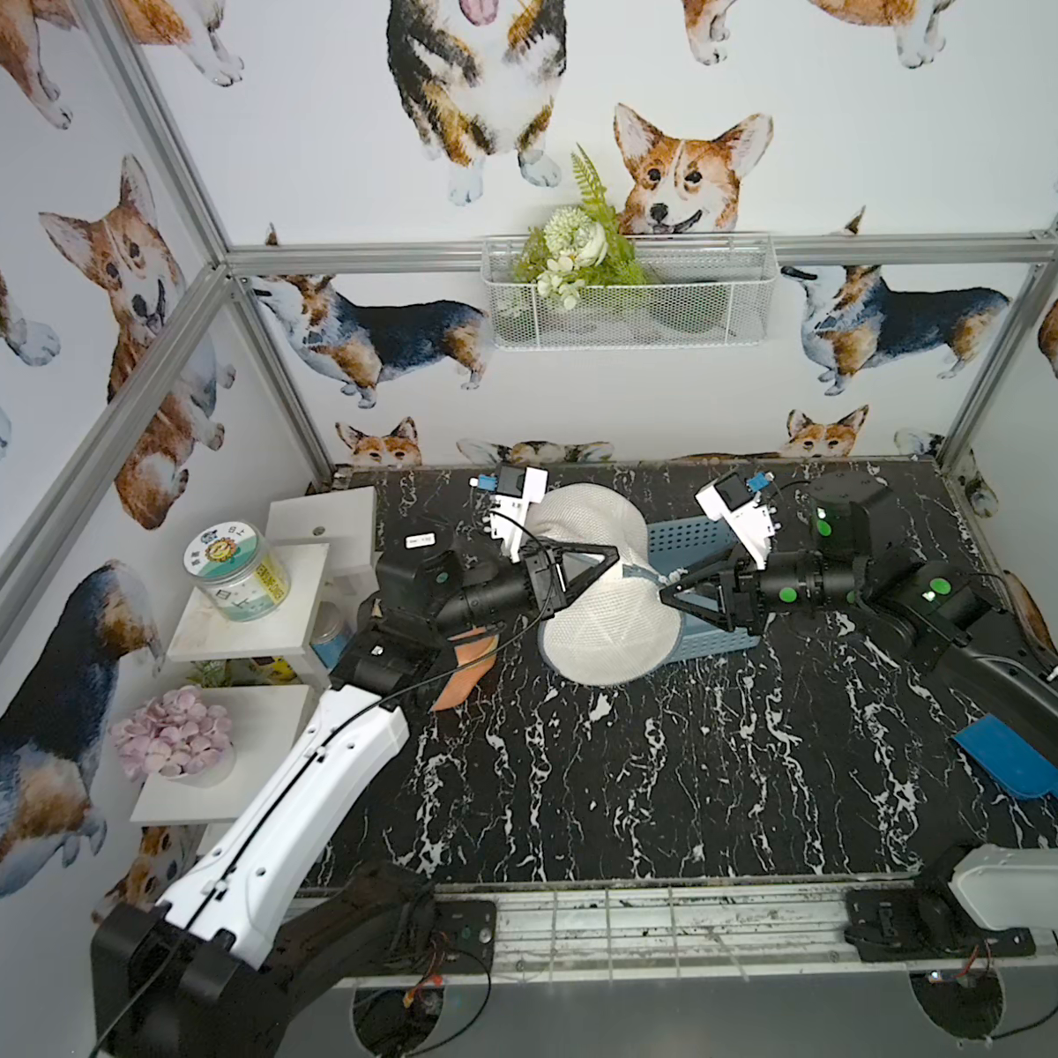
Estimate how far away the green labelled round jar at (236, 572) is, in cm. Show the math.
Edges: (203, 604), (268, 539)
Physical span: about 9.9 cm
Span in the image = sqrt((268 - 203)^2 + (604 - 539)^2) = 92 px
Focal length: about 660 px
Distance from the camera = focal length * physical span / span in the image = 660 * 9.9 / 92 = 71.0 cm
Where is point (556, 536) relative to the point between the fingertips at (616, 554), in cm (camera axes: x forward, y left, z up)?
-1.5, 5.9, 1.8
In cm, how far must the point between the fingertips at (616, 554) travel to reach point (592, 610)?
6.5
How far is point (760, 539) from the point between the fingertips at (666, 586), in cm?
11.1
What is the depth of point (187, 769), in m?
0.639
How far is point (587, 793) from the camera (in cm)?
86.0
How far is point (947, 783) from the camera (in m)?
0.862
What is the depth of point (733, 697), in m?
0.942
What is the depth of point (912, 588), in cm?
53.2
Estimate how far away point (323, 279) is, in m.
0.980
